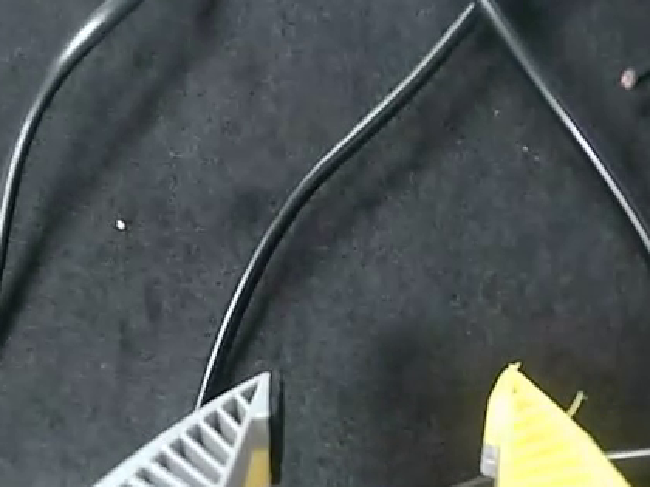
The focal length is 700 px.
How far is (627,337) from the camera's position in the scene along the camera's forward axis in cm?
13.3

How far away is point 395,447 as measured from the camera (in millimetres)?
140

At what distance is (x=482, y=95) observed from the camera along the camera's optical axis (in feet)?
0.48

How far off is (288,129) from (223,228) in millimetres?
26

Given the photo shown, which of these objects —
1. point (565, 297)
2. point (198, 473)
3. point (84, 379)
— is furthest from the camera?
point (84, 379)

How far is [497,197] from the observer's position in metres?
0.14

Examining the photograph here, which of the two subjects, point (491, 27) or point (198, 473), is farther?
point (491, 27)

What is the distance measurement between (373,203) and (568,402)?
55mm

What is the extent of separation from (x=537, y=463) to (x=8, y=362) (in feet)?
0.40

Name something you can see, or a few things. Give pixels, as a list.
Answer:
- cables (344,144)

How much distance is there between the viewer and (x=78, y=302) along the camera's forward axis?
162 mm

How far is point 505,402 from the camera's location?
117 millimetres

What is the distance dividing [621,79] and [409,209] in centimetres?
4.8

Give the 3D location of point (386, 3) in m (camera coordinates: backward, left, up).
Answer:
(-0.156, -0.013, 0.052)

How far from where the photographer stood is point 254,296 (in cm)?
15.2

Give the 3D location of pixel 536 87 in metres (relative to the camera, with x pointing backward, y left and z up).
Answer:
(-0.144, -0.042, 0.031)

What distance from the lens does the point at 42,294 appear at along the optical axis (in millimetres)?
165

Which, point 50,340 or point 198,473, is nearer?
point 198,473
